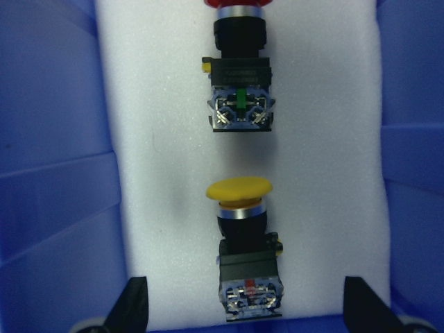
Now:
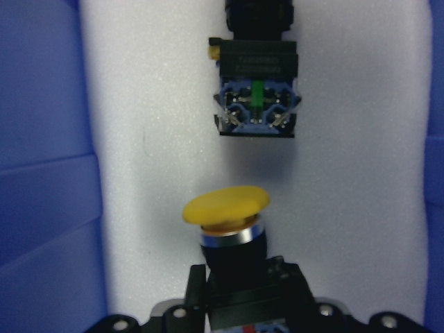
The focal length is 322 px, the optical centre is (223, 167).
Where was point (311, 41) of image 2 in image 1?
[284, 54]
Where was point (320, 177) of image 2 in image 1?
[297, 162]
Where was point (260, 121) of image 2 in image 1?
[244, 119]
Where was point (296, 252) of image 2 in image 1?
[281, 225]
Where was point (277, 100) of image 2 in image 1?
[257, 103]
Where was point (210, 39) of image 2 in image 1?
[203, 58]
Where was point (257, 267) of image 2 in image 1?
moved
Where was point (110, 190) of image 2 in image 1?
[127, 181]
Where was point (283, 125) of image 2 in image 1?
[262, 122]
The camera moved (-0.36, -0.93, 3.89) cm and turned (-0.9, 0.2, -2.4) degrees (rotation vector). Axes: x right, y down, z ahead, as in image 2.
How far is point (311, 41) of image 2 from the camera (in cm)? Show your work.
Match in image 1: (284, 54)
Lens distortion: small
With the camera's turn undone = (284, 54) rotated by (0.9, -0.2, 2.4) degrees = (288, 51)
Shift in x = 288 - 311 = -23 px
Pixels from centre = 288 - 223 = 65 px
Depth = (focal length · move right - pixels from centre · move ahead) / shift = (322 · (-0.36) - 65 · 3.89) / (-23) = (-115.92 - 252.85) / (-23) = -368.77 / (-23) = 16.0 cm
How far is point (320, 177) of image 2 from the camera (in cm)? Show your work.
Match in image 1: (297, 162)
Lens distortion: small
With the camera's turn undone = (297, 162) rotated by (0.9, -0.2, 2.4) degrees = (296, 160)
Shift in x = 296 - 320 = -24 px
Pixels from centre = 296 - 223 = 73 px
Depth = (focal length · move right - pixels from centre · move ahead) / shift = (322 · (-0.36) - 73 · 3.89) / (-24) = (-115.92 - 283.97) / (-24) = -399.89 / (-24) = 16.7 cm
